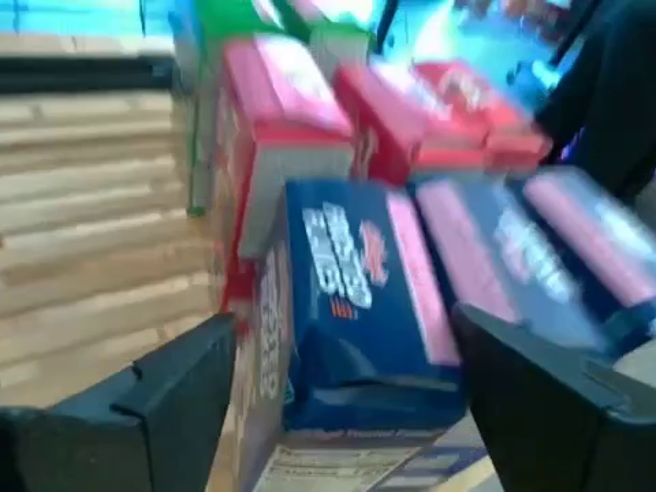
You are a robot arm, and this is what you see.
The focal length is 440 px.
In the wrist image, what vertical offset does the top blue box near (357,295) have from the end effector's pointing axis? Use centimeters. Up 0.7 cm.
